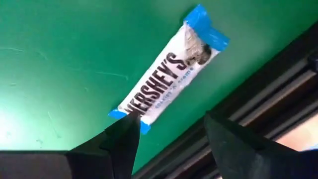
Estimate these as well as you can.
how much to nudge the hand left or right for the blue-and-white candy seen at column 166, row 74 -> Around 6 mm to the left.
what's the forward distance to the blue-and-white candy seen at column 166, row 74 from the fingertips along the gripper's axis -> 11 mm from the fingertips.
